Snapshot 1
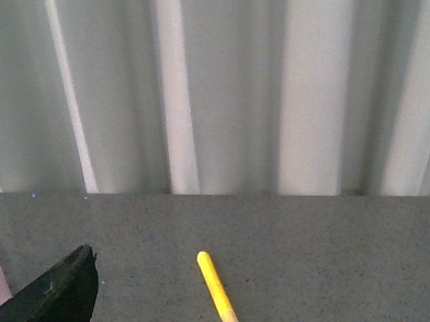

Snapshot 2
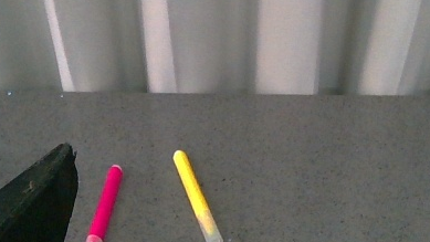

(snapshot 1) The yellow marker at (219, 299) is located 38 cm from the end effector's fingertips.
